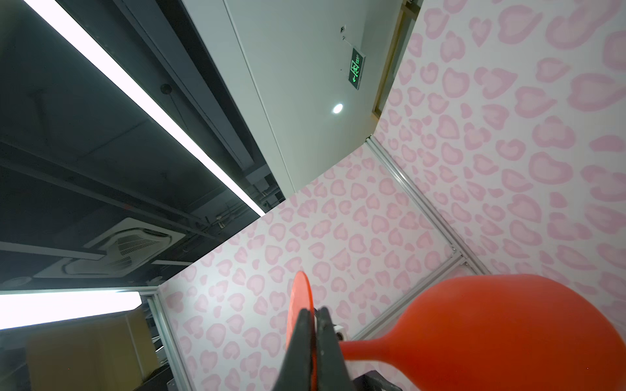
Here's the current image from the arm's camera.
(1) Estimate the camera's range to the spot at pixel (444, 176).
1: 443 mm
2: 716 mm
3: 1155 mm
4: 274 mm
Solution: 2: 716 mm
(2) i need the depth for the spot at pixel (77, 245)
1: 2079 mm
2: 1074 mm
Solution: 1: 2079 mm
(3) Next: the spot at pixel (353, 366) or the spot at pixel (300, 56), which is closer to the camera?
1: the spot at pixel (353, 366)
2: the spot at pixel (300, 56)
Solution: 1: the spot at pixel (353, 366)
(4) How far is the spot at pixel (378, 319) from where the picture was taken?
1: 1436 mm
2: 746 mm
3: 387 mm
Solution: 2: 746 mm
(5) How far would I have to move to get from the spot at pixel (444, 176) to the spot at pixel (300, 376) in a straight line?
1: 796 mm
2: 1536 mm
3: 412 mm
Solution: 1: 796 mm
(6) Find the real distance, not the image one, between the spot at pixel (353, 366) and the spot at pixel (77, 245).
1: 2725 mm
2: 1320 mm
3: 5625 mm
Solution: 1: 2725 mm
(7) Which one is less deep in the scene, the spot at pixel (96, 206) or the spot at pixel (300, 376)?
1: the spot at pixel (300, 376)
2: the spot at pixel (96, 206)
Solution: 1: the spot at pixel (300, 376)
